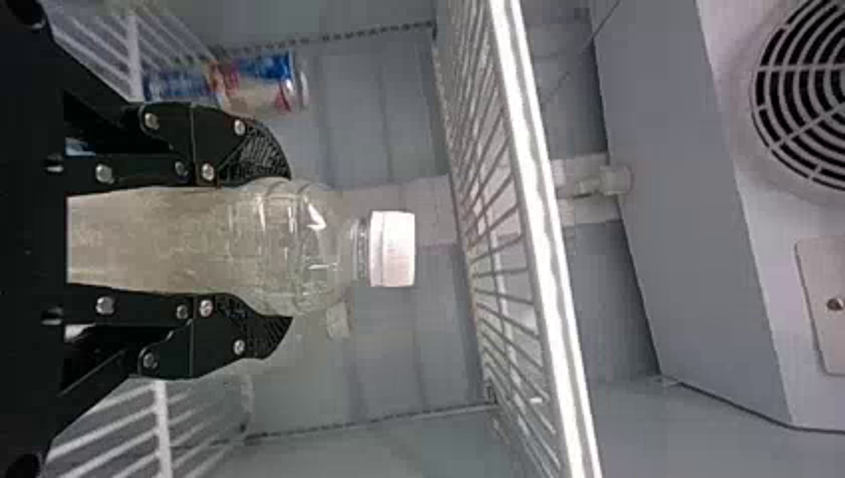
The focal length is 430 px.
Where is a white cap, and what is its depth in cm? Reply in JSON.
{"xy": [393, 247], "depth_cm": 15.9}
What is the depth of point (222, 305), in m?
0.141
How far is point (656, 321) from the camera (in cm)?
48.2
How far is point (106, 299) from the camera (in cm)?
10.8
